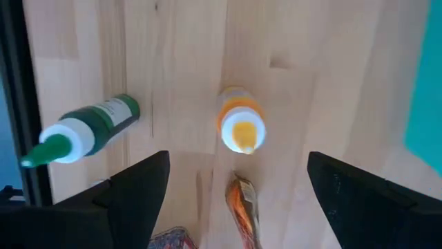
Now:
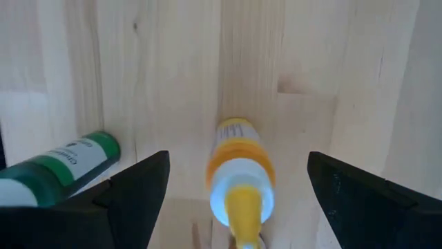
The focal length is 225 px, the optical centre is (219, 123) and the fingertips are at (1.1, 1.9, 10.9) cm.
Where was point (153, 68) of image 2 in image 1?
[170, 43]
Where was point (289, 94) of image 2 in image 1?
[278, 68]
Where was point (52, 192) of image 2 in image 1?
[102, 132]
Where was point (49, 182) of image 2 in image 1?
[99, 124]
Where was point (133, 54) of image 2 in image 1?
[154, 30]
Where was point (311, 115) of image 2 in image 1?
[296, 86]
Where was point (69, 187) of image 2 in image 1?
[111, 131]
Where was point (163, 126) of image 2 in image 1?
[176, 91]
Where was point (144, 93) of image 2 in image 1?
[162, 63]
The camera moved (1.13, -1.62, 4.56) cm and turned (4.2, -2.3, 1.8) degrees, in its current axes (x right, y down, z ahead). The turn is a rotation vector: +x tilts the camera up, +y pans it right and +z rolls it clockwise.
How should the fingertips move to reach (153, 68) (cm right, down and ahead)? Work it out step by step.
In image 1: (170, 43)
Lens distortion: small
With the camera's turn undone = (170, 43) rotated by (-4.2, 2.3, -1.8) degrees = (178, 63)
Shift in x = 178 - 153 = 25 px
Pixels from centre = 178 - 219 = -41 px
Depth = (focal length * move right - pixels from centre * move ahead) / shift = (225 * 1.13 - (-41) * 4.56) / 25 = (254.25 - (-186.96)) / 25 = 441.21 / 25 = 17.6 cm
Right of the camera = (x - centre x) * depth / focal length = (153 - 219) * 17.6 / 225 = -5.2 cm
Down from the camera = (y - centre y) * depth / focal length = (68 - 123) * 17.6 / 225 = -4.3 cm
Offset = (right, down, depth) - fingertips = (-5.2, -4.3, 17.6) - (1.1, 1.9, 10.9) = (-6.3, -6.2, 6.7) cm
Between the fingers? no
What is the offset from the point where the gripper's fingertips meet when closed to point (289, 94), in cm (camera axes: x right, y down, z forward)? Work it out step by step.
In image 1: (278, 68)
Lens distortion: small
With the camera's turn undone = (278, 68) rotated by (-4.2, 2.3, -1.8) degrees = (285, 83)
Shift in y = 83 - 94 = -11 px
Pixels from centre = 83 - 123 = -40 px
Depth = (focal length * move down - pixels from centre * move ahead) / shift = (225 * (-1.62) - (-40) * 4.56) / (-11) = (-364.5 - (-182.4)) / (-11) = -182.1 / (-11) = 16.6 cm
Right of the camera = (x - centre x) * depth / focal length = (289 - 219) * 16.6 / 225 = 5.2 cm
Down from the camera = (y - centre y) * depth / focal length = (94 - 123) * 16.6 / 225 = -2.1 cm
Offset = (right, down, depth) - fingertips = (5.2, -2.1, 16.6) - (1.1, 1.9, 10.9) = (4.1, -4.0, 5.7) cm
Between the fingers? no
